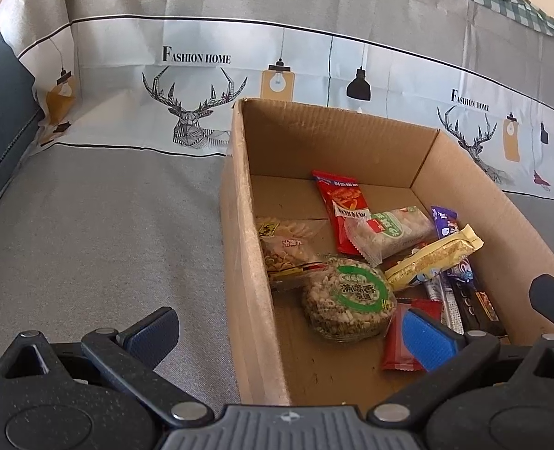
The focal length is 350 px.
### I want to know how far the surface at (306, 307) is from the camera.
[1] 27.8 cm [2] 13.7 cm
1

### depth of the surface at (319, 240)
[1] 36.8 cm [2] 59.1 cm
1

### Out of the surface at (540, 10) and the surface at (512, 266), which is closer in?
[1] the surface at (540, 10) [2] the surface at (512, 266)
2

